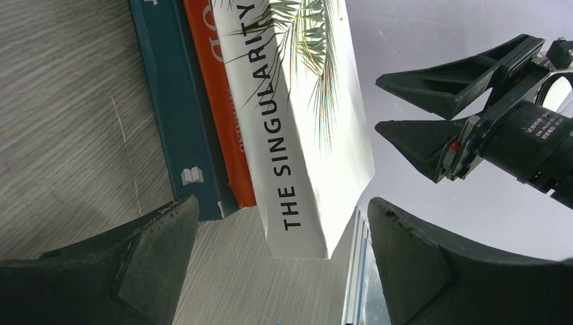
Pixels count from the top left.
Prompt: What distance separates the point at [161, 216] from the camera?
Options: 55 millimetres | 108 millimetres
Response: 108 millimetres

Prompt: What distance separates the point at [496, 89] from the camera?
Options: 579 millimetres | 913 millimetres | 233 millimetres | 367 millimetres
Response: 233 millimetres

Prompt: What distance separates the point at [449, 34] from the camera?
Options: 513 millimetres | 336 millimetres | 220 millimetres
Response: 336 millimetres

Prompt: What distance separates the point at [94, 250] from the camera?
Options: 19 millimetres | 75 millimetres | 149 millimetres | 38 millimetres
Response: 75 millimetres

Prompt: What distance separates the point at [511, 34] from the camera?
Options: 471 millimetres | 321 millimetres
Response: 321 millimetres

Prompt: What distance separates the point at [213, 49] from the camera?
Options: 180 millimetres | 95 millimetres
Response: 180 millimetres

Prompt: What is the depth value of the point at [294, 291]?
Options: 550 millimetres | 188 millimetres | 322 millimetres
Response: 322 millimetres

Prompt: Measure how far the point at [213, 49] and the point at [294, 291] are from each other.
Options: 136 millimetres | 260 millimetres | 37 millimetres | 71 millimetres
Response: 260 millimetres

